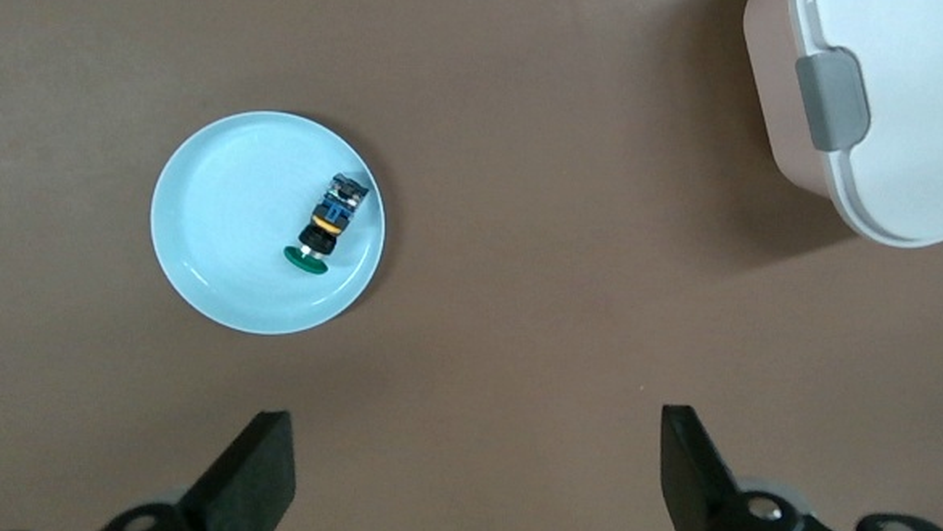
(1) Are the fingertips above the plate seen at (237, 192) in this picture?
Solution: no
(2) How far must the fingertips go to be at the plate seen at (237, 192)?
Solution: 42.1 centimeters
